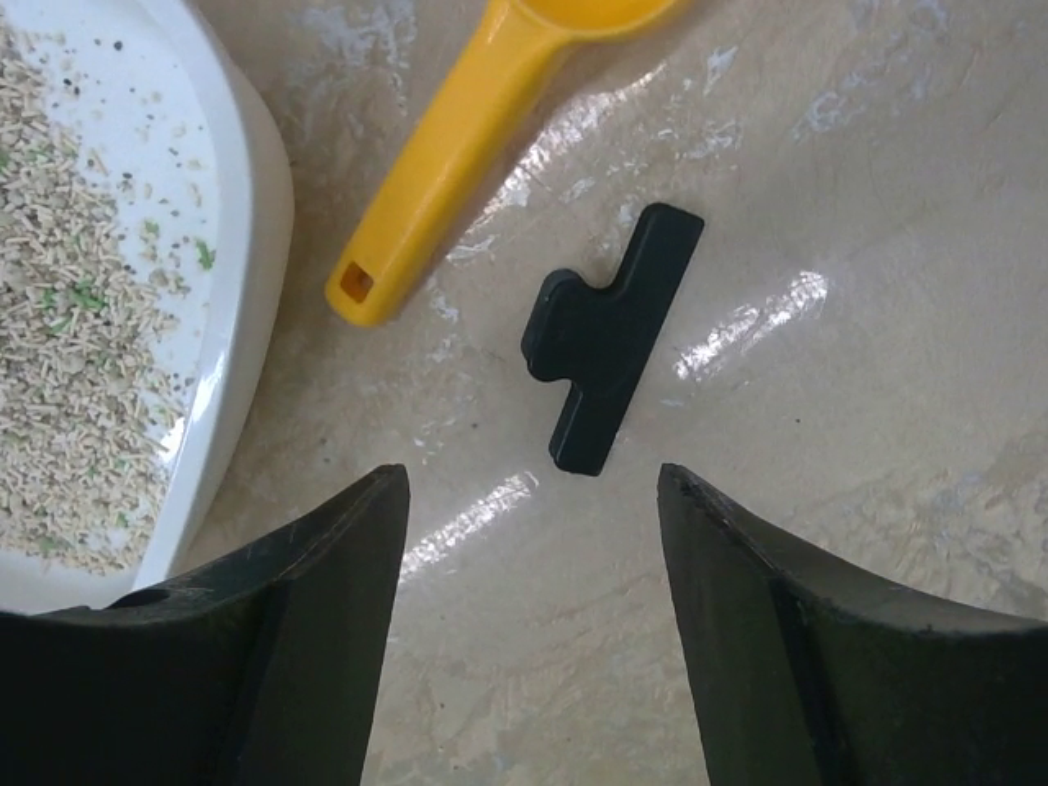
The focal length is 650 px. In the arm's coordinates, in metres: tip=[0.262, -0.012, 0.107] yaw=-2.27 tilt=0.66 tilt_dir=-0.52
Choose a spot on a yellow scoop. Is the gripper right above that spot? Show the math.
Yellow scoop: at (475, 148)
Where the gripper would land: (566, 396)
Offset right in the picture ≈ -0.025 m
Offset up in the picture ≈ 0.081 m
Picture right, in the arm's axes = (cos(yaw), sin(yaw)) = (cos(-2.27), sin(-2.27)) = (-0.644, -0.765)
Picture up, in the arm's axes = (-sin(yaw), cos(yaw)) = (0.765, -0.644)
Move = offset right × picture right + offset up × picture up = -0.025 × (-0.644, -0.765) + 0.081 × (0.765, -0.644) = (0.078, -0.033) m
Target = tip + move = (0.262, -0.012) + (0.078, -0.033) = (0.340, -0.045) m
Length of the move = √(0.078² + (-0.033)²) = 0.085 m
Lined up (within 0.02 m)? 0.085 ≥ 0.02, so no
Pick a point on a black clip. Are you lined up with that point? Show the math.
Black clip: at (606, 336)
Where the gripper would land: (566, 396)
Offset right in the picture ≈ 0.013 m
Offset up in the picture ≈ 0.023 m
Picture right, in the arm's axes = (cos(yaw), sin(yaw)) = (cos(-2.27), sin(-2.27)) = (-0.644, -0.765)
Picture up, in the arm's axes = (-sin(yaw), cos(yaw)) = (0.765, -0.644)
Move = offset right × picture right + offset up × picture up = 0.013 × (-0.644, -0.765) + 0.023 × (0.765, -0.644) = (0.009, -0.025) m
Target = tip + move = (0.262, -0.012) + (0.009, -0.025) = (0.271, -0.037) m
Length of the move = √(0.009² + (-0.025)²) = 0.027 m
Lined up (within 0.02 m)? 0.027 ≥ 0.02, so no
